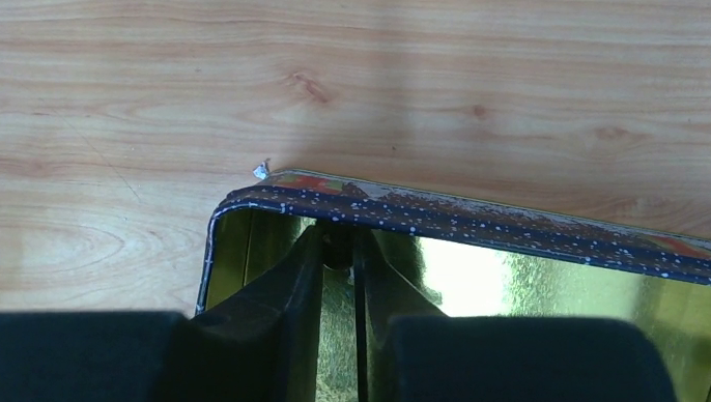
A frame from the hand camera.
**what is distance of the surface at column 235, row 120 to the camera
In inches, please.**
6.0 in

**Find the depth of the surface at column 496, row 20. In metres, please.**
0.141 m

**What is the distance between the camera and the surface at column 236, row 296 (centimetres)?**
8.7 cm

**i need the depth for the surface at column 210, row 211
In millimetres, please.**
160 mm

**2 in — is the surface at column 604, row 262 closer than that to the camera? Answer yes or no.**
No

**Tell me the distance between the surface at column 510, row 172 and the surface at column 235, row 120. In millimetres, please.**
96 mm

